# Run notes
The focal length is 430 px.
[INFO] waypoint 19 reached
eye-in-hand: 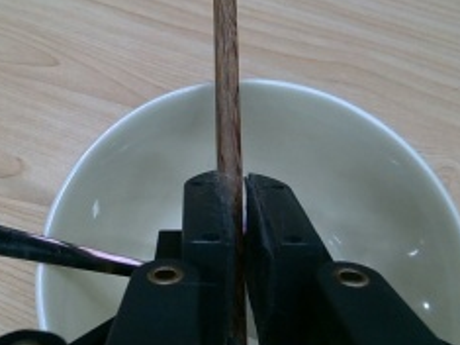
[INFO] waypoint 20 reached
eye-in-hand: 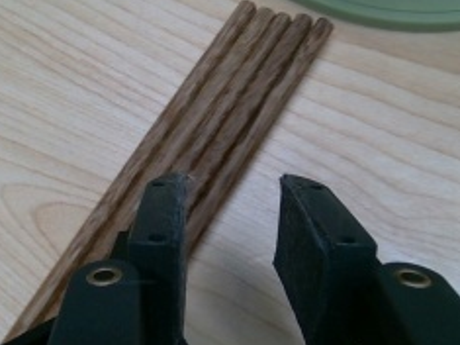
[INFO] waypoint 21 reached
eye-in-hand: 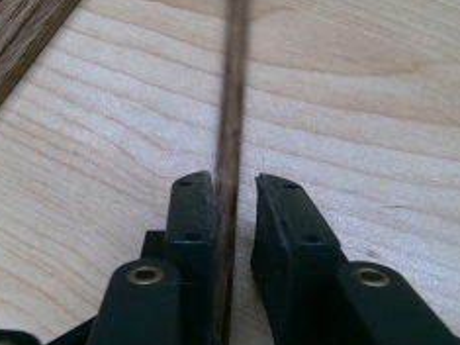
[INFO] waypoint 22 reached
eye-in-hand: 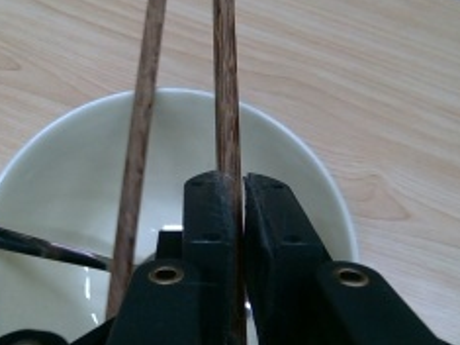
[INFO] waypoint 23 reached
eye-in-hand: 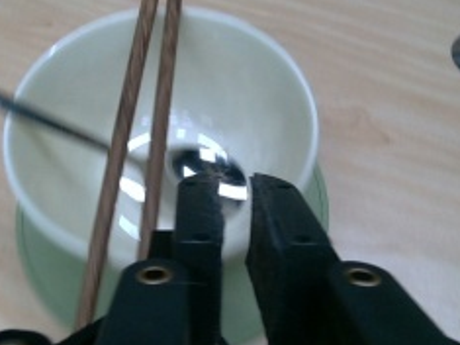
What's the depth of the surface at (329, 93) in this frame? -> It's about 265 millimetres away.
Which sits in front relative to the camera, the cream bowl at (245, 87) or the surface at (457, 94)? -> The cream bowl at (245, 87) is nearer.
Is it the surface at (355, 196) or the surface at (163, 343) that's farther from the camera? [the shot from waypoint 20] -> The more distant is the surface at (355, 196).
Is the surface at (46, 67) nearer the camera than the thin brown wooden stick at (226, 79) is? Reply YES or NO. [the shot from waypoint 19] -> NO.
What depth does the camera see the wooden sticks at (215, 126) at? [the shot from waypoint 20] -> It's 142 millimetres away.
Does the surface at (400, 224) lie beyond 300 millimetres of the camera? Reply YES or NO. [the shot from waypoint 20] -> NO.
